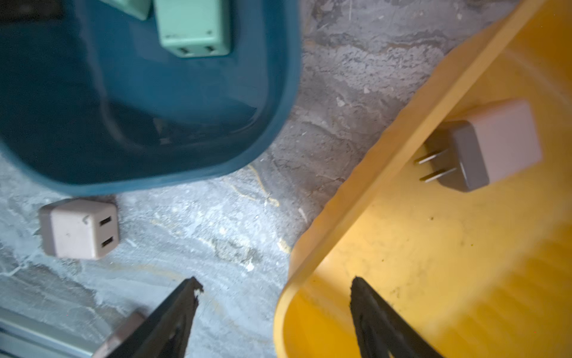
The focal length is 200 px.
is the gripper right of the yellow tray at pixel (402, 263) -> no
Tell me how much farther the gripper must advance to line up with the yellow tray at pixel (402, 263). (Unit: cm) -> 5.6 centimetres
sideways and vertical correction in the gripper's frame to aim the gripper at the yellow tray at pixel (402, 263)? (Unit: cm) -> right by 10.2 centimetres, down by 4.4 centimetres
